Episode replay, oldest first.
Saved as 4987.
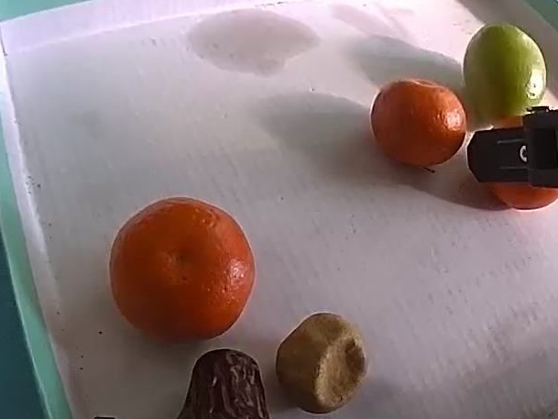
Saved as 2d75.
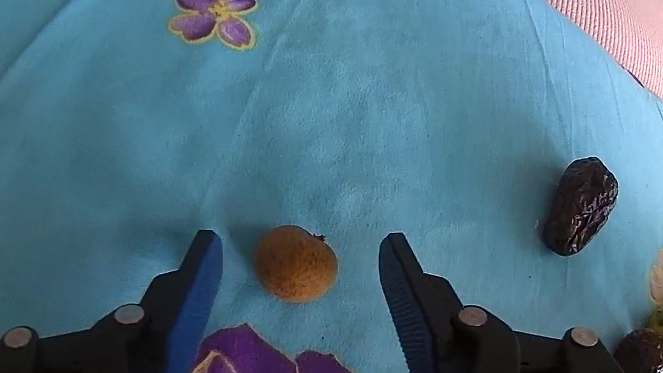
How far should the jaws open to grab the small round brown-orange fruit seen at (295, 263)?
28 mm.

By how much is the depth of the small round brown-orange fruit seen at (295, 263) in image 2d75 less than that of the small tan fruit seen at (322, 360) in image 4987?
26 mm.

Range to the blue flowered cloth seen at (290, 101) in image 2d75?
160 mm.

